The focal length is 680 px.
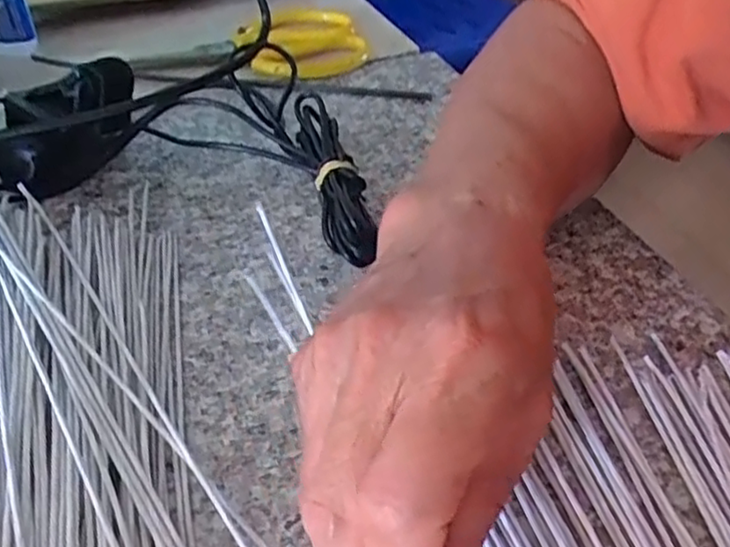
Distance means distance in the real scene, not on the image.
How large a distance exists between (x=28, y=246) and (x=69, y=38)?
0.309m

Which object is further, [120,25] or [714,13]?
[120,25]

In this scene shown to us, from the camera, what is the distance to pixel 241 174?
0.394m

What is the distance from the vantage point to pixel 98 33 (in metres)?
0.557

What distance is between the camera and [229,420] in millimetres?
273

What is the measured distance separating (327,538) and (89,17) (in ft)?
1.788

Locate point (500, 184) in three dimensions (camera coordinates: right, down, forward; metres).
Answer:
(0.051, -0.034, 0.258)

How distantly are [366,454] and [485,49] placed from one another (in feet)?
0.858

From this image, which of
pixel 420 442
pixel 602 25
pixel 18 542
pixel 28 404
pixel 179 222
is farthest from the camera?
pixel 179 222

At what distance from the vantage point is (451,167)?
27.6 cm

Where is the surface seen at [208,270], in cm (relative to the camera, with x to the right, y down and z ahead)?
(-7.7, -0.2, 33.8)

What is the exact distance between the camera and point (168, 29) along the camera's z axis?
54.6 cm

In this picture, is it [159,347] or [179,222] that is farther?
[179,222]

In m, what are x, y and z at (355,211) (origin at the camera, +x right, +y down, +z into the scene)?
(-0.005, -0.030, 0.334)

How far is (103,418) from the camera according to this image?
0.821 ft

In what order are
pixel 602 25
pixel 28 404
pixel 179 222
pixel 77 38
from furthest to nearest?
pixel 77 38 > pixel 179 222 > pixel 602 25 > pixel 28 404

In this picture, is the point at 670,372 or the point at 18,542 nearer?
the point at 18,542

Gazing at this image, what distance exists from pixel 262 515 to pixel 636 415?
0.155m

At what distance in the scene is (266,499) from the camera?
0.816 feet

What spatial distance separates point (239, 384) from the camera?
0.939 feet

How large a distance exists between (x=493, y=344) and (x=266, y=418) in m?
0.132

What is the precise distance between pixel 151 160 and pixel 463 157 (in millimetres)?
213

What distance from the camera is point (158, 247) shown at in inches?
13.56
